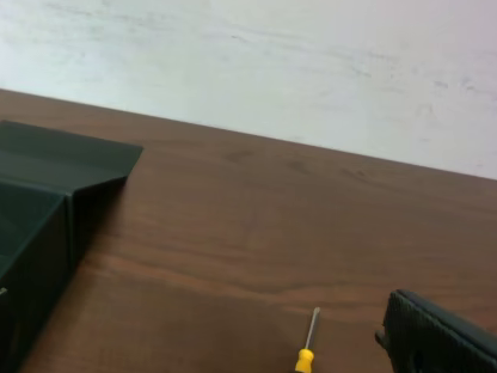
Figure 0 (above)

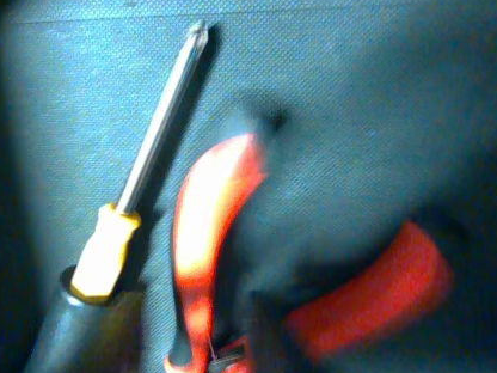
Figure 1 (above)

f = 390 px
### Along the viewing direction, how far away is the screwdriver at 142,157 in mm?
The screwdriver at 142,157 sits about 99 mm away.

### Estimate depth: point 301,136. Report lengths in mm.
Looks like 108 mm.

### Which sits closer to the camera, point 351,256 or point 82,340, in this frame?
Going with point 82,340.

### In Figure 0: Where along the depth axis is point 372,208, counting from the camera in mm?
I'd estimate 512 mm.

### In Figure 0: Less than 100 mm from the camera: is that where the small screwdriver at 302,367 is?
No

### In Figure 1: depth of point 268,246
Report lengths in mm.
Somewhere near 117 mm.

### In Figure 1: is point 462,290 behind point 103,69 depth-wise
Yes

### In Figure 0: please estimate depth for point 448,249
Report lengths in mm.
The camera is 471 mm from point 448,249.

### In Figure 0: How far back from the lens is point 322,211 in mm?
It's roughly 480 mm from the lens.

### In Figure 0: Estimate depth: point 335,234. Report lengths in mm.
Approximately 447 mm.

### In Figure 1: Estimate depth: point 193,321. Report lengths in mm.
105 mm from the camera.

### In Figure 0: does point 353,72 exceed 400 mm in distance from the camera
Yes

